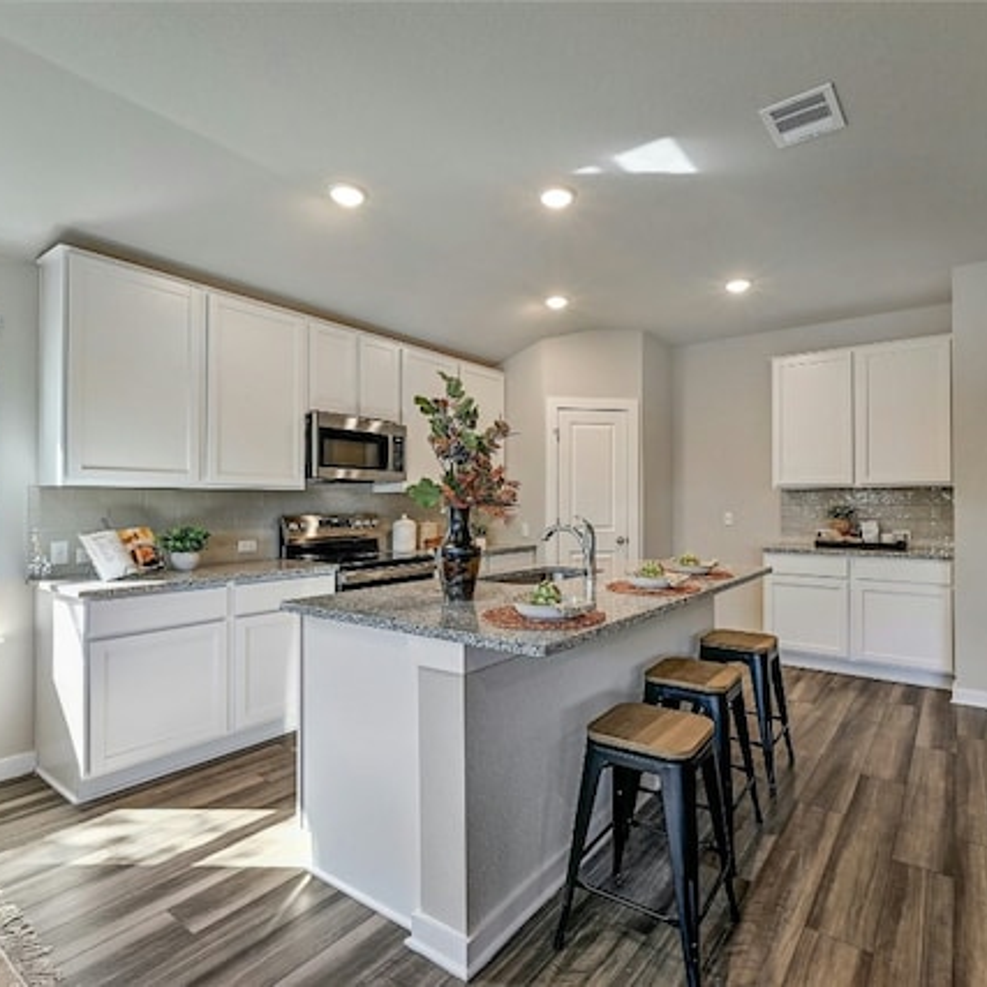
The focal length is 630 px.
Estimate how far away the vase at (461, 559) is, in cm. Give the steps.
Edge pixels: (458, 506), (458, 602)
Real size ~ 34.6 cm
Size in pixels = 602 - 506 = 96 px
Depth = focal length * real size / size in pixels = 630 * 34.6 / 96 = 227.1 cm
